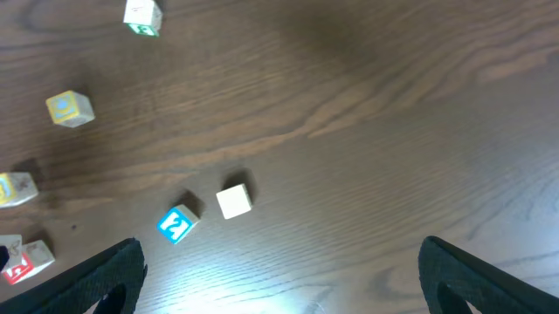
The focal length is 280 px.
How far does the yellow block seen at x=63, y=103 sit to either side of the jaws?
24.0 cm left
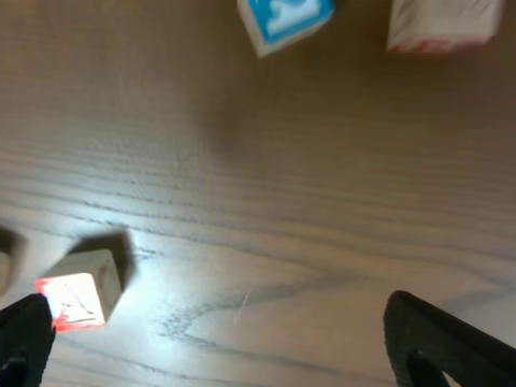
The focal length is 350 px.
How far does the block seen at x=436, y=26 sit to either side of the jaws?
9.0 cm right
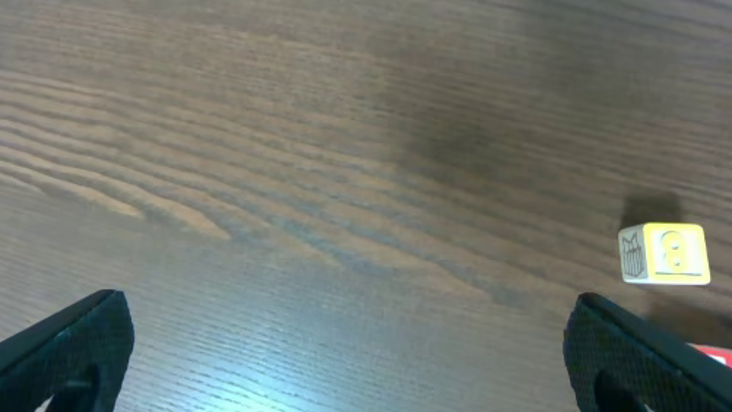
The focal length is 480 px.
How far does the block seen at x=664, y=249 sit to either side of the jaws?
16.4 cm right
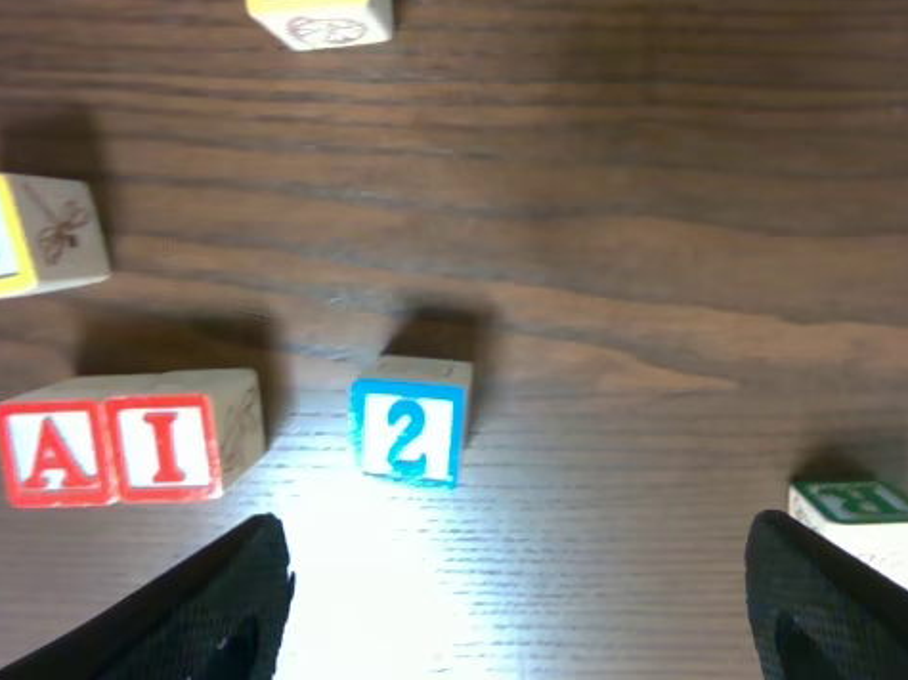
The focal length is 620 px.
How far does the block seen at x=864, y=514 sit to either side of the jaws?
9.8 cm right
